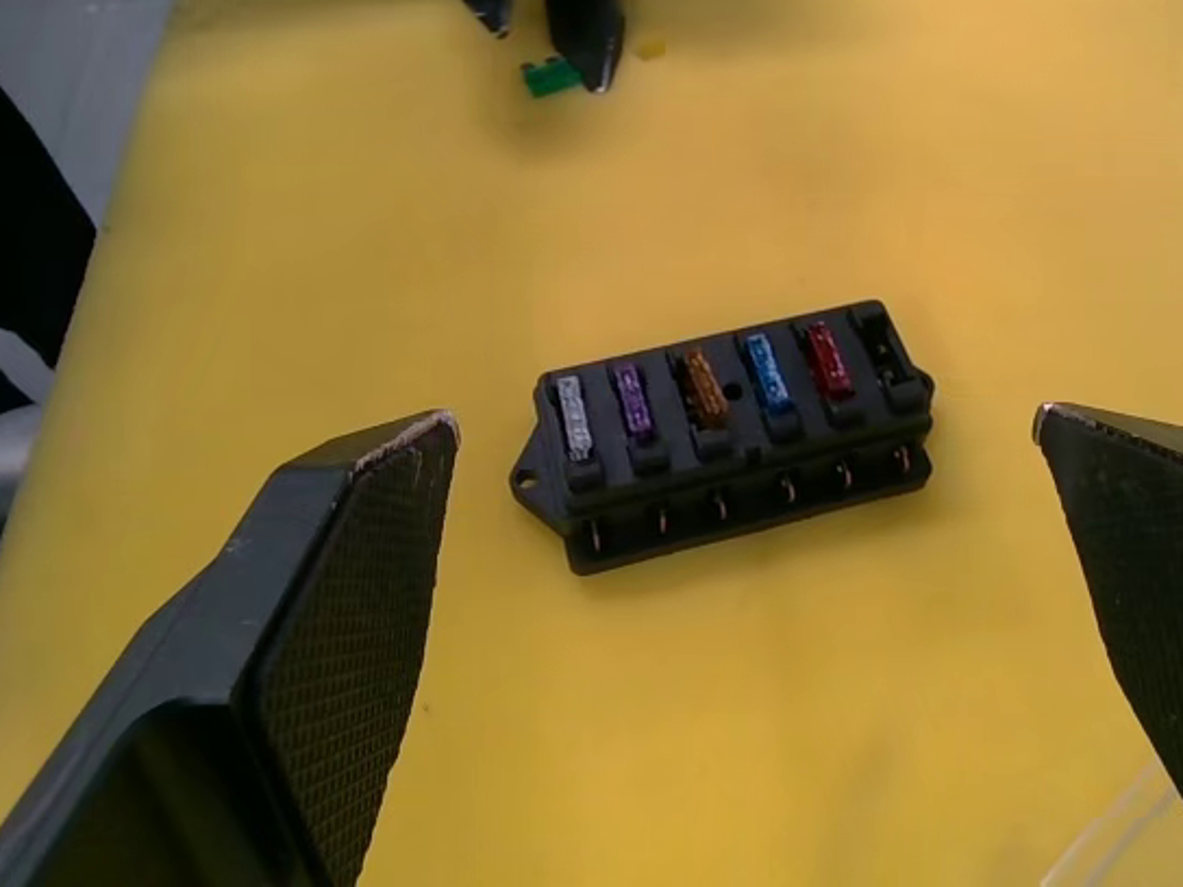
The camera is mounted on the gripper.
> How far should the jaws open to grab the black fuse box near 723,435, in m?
0.047
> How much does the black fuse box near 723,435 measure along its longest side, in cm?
10.5
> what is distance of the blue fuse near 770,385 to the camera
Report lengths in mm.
196
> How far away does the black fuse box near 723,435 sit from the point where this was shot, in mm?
190
